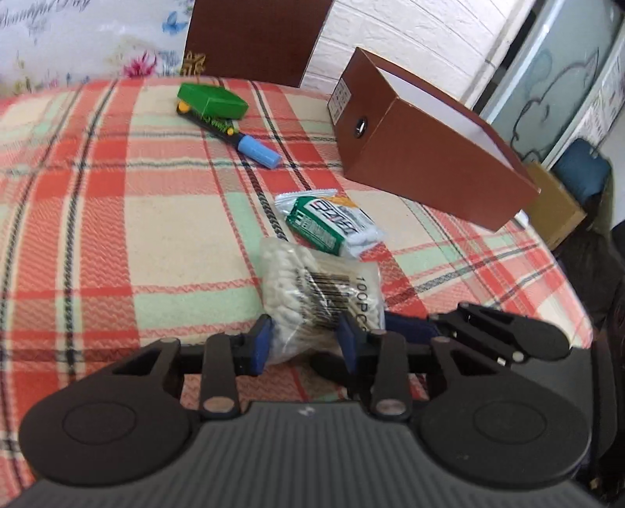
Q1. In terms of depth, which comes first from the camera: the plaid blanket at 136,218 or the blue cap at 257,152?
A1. The plaid blanket.

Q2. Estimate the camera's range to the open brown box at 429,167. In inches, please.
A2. 11.2 inches.

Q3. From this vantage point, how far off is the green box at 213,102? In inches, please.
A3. 10.1 inches.

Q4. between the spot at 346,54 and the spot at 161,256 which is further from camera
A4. The spot at 346,54.

